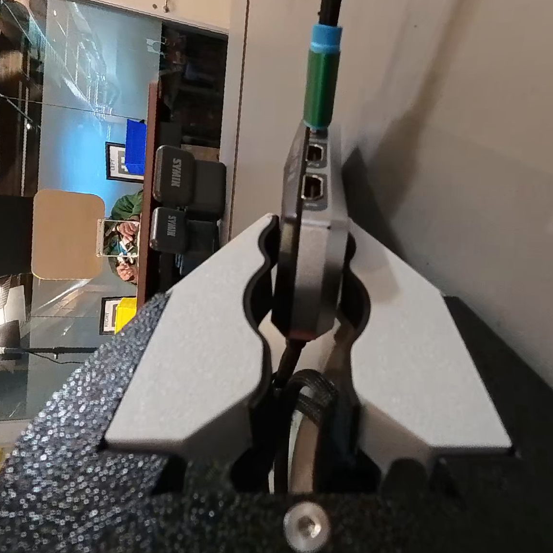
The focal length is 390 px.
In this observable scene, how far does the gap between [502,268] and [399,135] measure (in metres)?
0.064

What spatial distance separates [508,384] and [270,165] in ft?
0.830

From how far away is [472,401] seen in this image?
0.225ft

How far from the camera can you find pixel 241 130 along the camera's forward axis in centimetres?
43.0

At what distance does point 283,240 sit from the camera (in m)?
0.105

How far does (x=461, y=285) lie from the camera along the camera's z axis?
3.87 inches

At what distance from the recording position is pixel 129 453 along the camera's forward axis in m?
0.065

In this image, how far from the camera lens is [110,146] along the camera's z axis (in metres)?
2.403

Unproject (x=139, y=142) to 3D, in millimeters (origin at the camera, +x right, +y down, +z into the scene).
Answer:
(-633, -633, 1842)

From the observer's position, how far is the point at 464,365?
0.075 m

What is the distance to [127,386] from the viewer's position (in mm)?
75

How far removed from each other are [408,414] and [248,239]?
68 mm

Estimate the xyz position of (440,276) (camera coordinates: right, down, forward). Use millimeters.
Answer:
(47, 0, 106)

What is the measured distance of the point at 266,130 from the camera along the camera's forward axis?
12.52 inches

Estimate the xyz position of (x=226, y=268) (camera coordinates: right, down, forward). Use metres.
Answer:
(-0.013, -0.002, 0.105)
